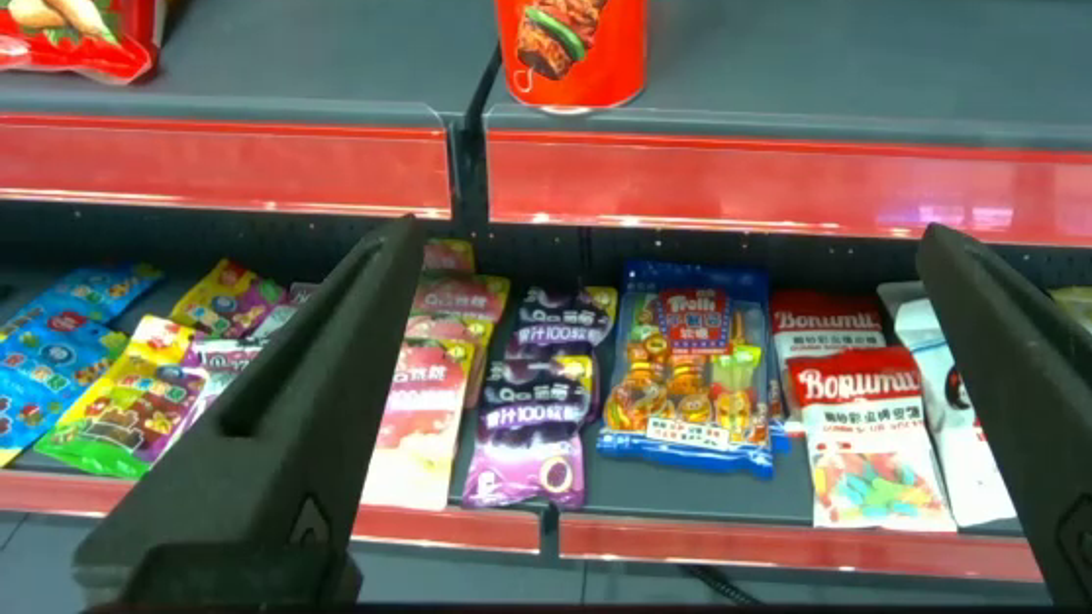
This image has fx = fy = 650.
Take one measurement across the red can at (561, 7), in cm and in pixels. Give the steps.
Physical size ≈ 5.9 cm
Edge pixels: (496, 7), (644, 7)
Apparent size = 644 - 496 = 148 px
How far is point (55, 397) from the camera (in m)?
0.691
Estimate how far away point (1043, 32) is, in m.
0.337
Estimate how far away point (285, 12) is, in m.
0.356
